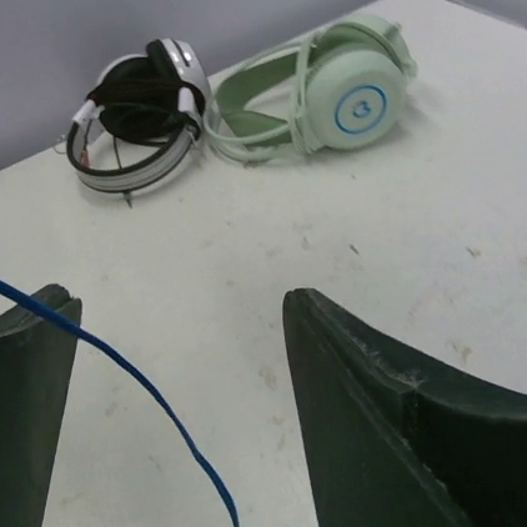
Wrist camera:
1. Which side of the mint green headset, right or left from the camera's view, is farther from the black headphones for a hand to reach in?
A. left
B. right
B
2. If the image were rotated 180 degrees, which side would the mint green headset be on, left or right?
A. left
B. right
A
3. Does the black headphones come after or before the image centre in a right-to-left scan?
A. after
B. before
A
